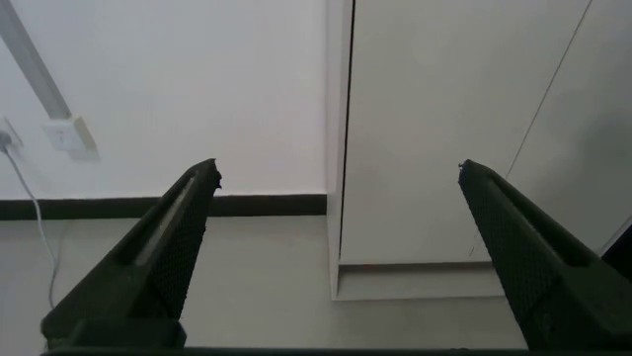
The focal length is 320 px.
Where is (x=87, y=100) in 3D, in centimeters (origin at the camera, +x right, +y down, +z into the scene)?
(-45.2, -16.0, 63.7)

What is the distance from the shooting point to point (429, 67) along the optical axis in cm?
35.2

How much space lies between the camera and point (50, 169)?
73.1 cm

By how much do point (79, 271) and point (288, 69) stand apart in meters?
0.641

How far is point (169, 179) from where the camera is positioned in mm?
753

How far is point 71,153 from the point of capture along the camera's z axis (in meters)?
0.709

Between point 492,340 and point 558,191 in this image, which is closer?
point 558,191

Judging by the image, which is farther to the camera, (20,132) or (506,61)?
(20,132)

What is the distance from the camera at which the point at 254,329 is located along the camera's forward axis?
2.045 ft

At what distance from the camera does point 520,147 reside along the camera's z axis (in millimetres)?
420

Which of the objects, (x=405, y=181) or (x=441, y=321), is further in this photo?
(x=441, y=321)

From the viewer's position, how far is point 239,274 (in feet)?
2.328

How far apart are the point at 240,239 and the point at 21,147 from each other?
51.7cm

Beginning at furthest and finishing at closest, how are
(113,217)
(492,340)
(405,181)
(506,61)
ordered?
(113,217) → (492,340) → (405,181) → (506,61)

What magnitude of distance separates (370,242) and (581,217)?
342 mm

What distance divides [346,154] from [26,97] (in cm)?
66.0

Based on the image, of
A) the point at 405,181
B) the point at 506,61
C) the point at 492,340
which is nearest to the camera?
the point at 506,61

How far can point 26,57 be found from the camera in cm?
57.5

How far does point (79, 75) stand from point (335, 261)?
59.7 centimetres

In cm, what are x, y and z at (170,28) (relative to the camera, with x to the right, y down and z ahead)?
(-25.3, -27.0, 56.5)

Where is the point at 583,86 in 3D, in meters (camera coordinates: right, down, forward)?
(0.319, -0.111, 0.372)

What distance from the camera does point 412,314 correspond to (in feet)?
2.121

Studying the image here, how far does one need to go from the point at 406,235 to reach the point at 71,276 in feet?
2.373
